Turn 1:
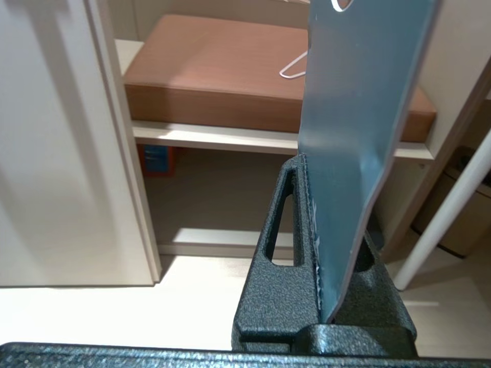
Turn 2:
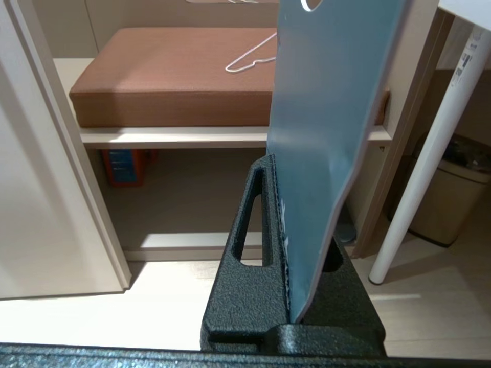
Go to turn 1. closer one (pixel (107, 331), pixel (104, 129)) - Pixel (104, 129)
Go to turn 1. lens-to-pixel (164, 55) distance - 776 mm
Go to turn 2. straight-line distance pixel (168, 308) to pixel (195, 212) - 295 mm
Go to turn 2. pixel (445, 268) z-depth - 955 mm
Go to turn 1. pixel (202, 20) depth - 952 mm
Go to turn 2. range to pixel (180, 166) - 1183 mm
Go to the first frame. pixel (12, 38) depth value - 483 mm
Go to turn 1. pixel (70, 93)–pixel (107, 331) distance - 581 mm
